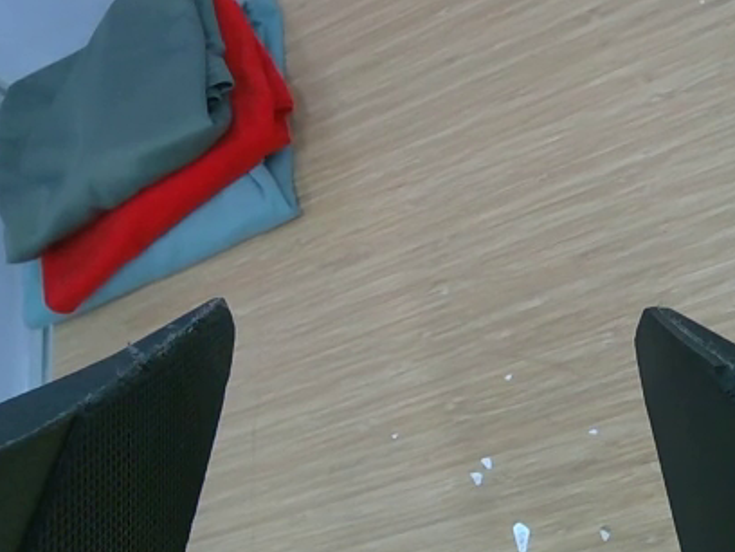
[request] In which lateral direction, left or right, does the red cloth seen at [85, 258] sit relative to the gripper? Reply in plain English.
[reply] Pretty sure it's left.
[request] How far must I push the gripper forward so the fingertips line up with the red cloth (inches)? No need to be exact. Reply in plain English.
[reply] About 9 inches.
